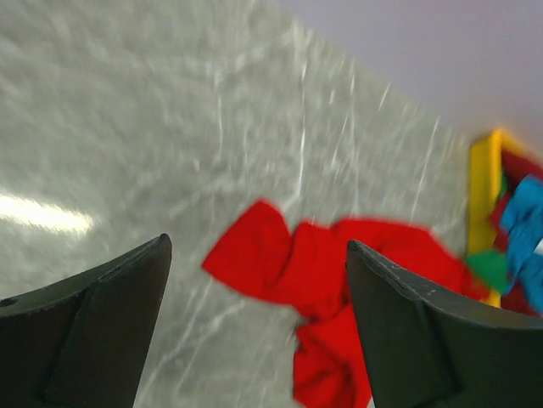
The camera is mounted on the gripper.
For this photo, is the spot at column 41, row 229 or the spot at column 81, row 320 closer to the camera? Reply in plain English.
Of the spot at column 81, row 320 and the spot at column 41, row 229, the one nearer the lens is the spot at column 81, row 320.

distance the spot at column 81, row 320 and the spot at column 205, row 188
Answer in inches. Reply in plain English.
The spot at column 205, row 188 lies at a distance from the spot at column 81, row 320 of about 12.2 in.

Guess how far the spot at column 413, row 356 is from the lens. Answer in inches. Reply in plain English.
The photo places the spot at column 413, row 356 at a depth of 3.2 in.

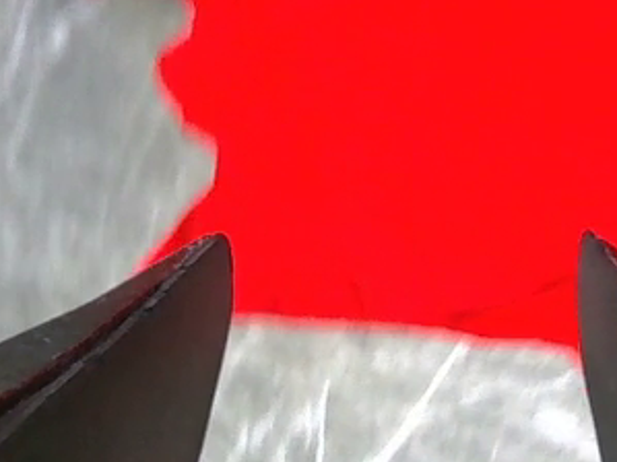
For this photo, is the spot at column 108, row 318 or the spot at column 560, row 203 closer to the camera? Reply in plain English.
Of the spot at column 560, row 203 and the spot at column 108, row 318, the one nearer the lens is the spot at column 108, row 318.

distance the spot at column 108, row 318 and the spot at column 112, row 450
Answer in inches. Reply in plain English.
The spot at column 112, row 450 lies at a distance from the spot at column 108, row 318 of about 0.6 in.

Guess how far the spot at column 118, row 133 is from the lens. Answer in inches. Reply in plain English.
The photo places the spot at column 118, row 133 at a depth of 16.1 in.

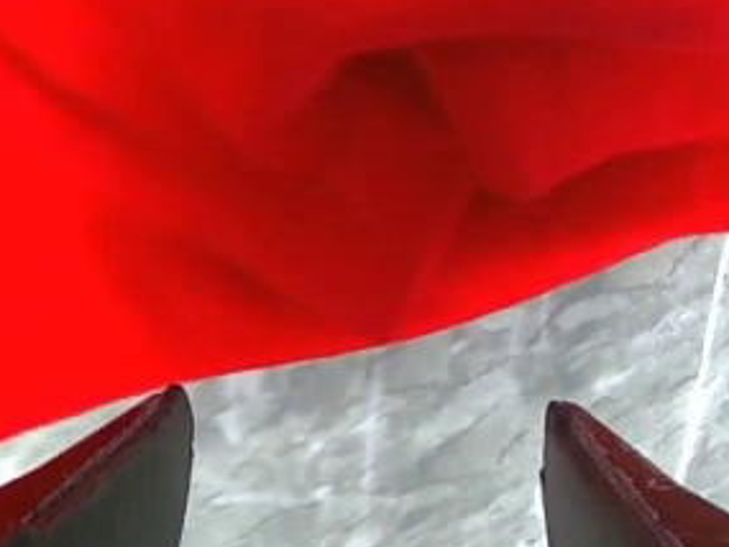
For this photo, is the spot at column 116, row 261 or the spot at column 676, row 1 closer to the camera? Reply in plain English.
Of the spot at column 676, row 1 and the spot at column 116, row 261, the one nearer the lens is the spot at column 676, row 1.

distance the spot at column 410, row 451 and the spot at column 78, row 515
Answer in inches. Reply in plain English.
The spot at column 78, row 515 lies at a distance from the spot at column 410, row 451 of about 4.7 in.

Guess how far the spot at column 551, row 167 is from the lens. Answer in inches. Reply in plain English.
The photo places the spot at column 551, row 167 at a depth of 6.3 in.

